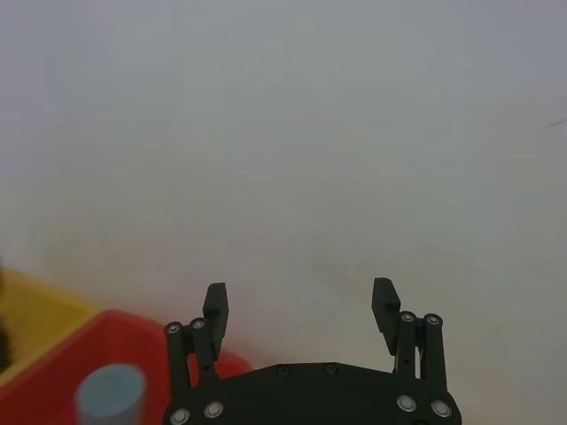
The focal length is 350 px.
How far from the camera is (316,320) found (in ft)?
1.15

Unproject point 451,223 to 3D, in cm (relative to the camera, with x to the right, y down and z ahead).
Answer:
(13.4, 0.9, 27.9)

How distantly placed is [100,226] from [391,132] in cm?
32.6

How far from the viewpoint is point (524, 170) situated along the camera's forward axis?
0.825 ft

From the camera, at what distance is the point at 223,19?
0.28 m

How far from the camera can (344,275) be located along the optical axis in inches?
12.77

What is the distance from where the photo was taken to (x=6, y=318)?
39.9cm

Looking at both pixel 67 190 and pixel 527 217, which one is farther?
pixel 67 190

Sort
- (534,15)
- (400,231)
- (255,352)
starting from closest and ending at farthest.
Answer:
(534,15)
(400,231)
(255,352)

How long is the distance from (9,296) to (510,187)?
1.689ft

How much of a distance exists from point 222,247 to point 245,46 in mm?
188

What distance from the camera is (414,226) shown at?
28.9 cm

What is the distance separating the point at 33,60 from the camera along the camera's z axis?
0.34 meters

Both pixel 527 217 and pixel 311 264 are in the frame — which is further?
pixel 311 264

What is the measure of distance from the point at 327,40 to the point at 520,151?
0.16 m

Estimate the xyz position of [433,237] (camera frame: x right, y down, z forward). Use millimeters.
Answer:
(123, 21, 288)

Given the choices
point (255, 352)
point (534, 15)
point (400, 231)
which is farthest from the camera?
point (255, 352)

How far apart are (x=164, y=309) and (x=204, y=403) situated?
329mm

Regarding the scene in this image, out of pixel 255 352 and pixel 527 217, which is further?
pixel 255 352

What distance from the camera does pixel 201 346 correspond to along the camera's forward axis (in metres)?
0.14

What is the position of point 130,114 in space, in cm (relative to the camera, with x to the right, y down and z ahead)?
(-14.8, -9.4, 33.0)

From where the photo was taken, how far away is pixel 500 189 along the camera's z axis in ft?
0.85

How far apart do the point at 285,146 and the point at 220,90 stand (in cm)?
7.4
